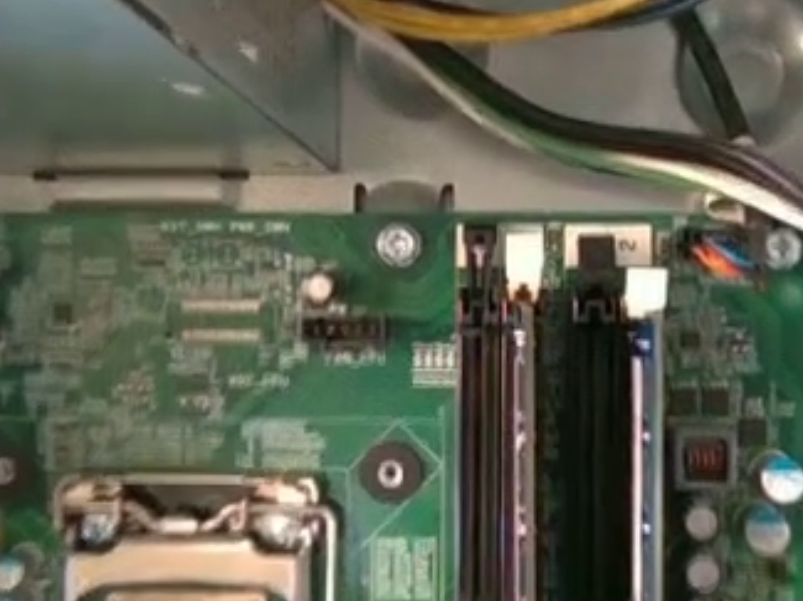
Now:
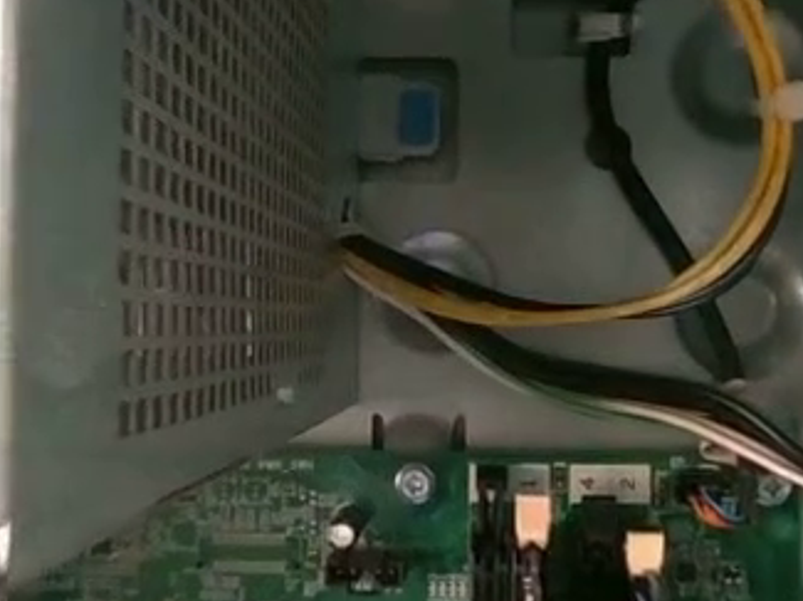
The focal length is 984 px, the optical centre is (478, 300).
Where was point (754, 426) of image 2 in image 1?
[762, 174]
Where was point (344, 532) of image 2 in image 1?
[319, 285]
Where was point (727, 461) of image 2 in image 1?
[734, 218]
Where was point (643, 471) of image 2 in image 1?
[644, 231]
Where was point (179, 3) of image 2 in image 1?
out of view
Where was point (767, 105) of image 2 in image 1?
out of view
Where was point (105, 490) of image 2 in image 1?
out of view
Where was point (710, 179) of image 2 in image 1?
out of view
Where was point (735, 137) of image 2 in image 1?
out of view
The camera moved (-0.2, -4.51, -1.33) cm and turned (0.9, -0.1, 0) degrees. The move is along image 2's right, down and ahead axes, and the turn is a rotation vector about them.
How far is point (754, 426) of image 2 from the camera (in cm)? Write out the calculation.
In image 1: (762, 174)
Lens distortion: small
Corrected for the turn = (762, 174) rotated by (-0.9, 0.1, 0) degrees = (763, 190)
Parallax in y = 190 − 426 = -236 px
Pixels from centre = 190 − 300 = -110 px
Depth = (focal length × move down − pixels from centre × move ahead) / parallax = (984 × (-4.51) − (-110) × (-1.33)) / (-236) = (-4437.84 − 146.3) / (-236) = -4584.14 / (-236) = 19.4 cm
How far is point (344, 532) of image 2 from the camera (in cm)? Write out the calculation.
In image 1: (319, 285)
Lens distortion: small
Corrected for the turn = (319, 285) rotated by (-0.9, 0.1, 0) degrees = (321, 300)
Parallax in y = 300 − 532 = -232 px
Pixels from centre = 300 − 300 = 0 px
Depth = (focal length × move down − pixels from centre × move ahead) / parallax = (984 × (-4.51) − 0 × (-1.33)) / (-232) = (-4437.84 − 0) / (-232) = -4437.84 / (-232) = 19.1 cm
